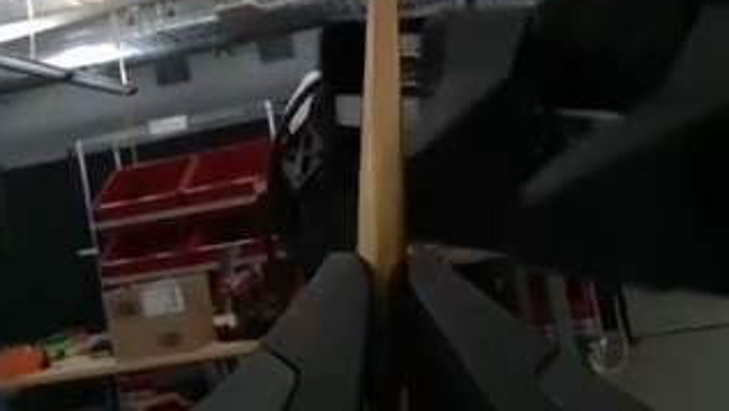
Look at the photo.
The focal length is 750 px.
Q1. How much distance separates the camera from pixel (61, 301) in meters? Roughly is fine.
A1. 4.3

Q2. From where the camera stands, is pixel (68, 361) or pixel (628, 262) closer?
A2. pixel (628, 262)

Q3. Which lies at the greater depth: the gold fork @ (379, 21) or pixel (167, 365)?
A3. pixel (167, 365)

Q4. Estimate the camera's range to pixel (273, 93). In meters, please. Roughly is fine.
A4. 4.9

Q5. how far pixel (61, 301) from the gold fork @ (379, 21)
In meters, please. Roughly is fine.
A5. 4.6

